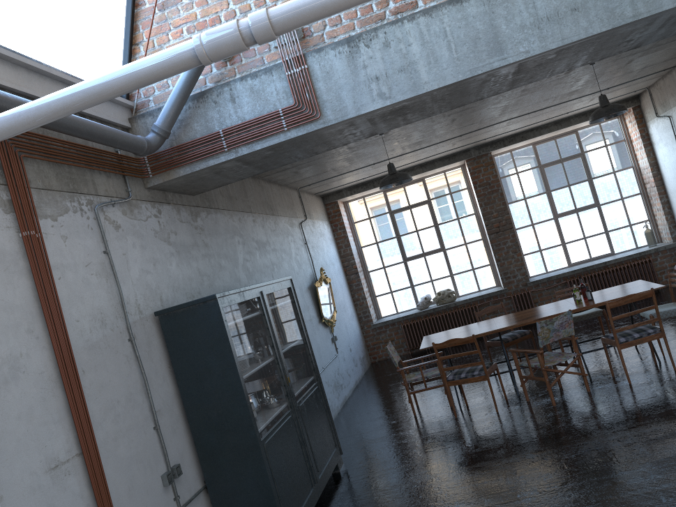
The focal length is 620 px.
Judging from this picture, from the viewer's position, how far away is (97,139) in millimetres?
4641

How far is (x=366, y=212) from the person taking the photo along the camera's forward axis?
1451cm

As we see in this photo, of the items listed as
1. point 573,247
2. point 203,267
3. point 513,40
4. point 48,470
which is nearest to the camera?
point 48,470

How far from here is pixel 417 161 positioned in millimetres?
12672

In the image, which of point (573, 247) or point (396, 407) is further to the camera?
point (573, 247)

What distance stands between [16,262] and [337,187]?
960cm

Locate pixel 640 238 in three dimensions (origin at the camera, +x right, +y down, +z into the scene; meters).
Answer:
(6.54, -0.32, 13.42)

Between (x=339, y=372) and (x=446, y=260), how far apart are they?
4.62m

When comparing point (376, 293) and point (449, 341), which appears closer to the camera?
point (449, 341)

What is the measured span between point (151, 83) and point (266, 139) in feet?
10.5

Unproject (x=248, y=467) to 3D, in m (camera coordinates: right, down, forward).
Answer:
(-0.73, 1.74, 5.02)

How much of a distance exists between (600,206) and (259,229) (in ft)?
27.5

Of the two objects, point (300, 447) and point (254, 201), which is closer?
point (300, 447)

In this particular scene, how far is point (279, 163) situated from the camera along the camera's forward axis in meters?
6.37

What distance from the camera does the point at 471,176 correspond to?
13.3 metres

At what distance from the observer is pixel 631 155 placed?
13342 millimetres

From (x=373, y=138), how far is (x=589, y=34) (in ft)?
14.2

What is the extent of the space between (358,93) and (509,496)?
3.61 meters

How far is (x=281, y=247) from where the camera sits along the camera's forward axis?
9.50 m

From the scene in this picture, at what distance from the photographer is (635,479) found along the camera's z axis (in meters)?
4.79

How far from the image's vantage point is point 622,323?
1039cm

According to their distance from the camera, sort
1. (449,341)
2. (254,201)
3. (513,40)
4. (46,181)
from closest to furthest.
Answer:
(46,181) < (513,40) < (449,341) < (254,201)

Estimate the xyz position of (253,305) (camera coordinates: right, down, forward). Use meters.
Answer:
(-0.81, 0.49, 5.91)
